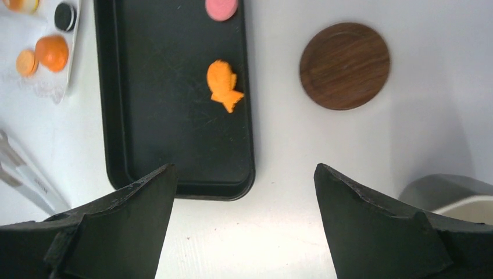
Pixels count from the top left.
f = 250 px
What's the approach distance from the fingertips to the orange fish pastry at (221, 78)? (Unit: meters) 0.163 meters
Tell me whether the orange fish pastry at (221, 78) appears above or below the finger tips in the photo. above
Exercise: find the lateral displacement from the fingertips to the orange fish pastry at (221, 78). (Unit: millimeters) left 30 millimeters
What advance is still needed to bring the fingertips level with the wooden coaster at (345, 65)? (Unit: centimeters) 13.8 centimeters
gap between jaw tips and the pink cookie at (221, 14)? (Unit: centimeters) 23.2 centimeters
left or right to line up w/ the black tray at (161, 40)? left
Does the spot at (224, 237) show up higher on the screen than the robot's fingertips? no
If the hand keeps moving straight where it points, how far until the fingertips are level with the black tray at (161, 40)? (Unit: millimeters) 246 millimeters
